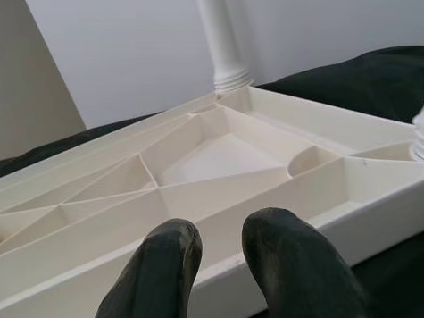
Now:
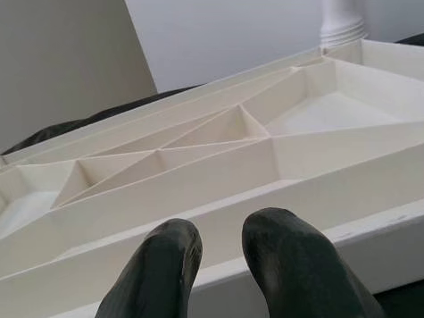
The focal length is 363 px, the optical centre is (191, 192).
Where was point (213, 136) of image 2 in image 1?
[114, 186]
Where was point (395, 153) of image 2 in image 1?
[238, 209]
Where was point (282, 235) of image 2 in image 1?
on the gripper
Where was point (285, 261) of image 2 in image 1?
on the gripper
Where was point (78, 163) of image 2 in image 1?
out of view
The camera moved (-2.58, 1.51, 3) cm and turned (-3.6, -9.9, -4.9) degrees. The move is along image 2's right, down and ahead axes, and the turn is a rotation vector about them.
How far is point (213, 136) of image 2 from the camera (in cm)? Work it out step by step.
Same point in image 1: (114, 186)
Lens distortion: small
Corrected for the turn = (114, 186) rotated by (3.6, 9.9, 4.9) degrees = (179, 160)
Parallax in x = 179 - 213 = -34 px
Pixels from centre = 179 - 191 = -12 px
Depth = (focal length * move right - pixels from centre * move ahead) / parallax = (363 * (-2.58) - (-12) * 3) / (-34) = (-936.54 - (-36)) / (-34) = -900.54 / (-34) = 26.5 cm
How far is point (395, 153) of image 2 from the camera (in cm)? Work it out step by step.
Same point in image 1: (238, 209)
Lens distortion: small
Corrected for the turn = (238, 209) rotated by (3.6, 9.9, 4.9) degrees = (303, 193)
Parallax in x = 303 - 395 = -92 px
Pixels from centre = 303 - 191 = 112 px
Depth = (focal length * move right - pixels from centre * move ahead) / parallax = (363 * (-2.58) - 112 * 3) / (-92) = (-936.54 - 336) / (-92) = -1272.54 / (-92) = 13.8 cm
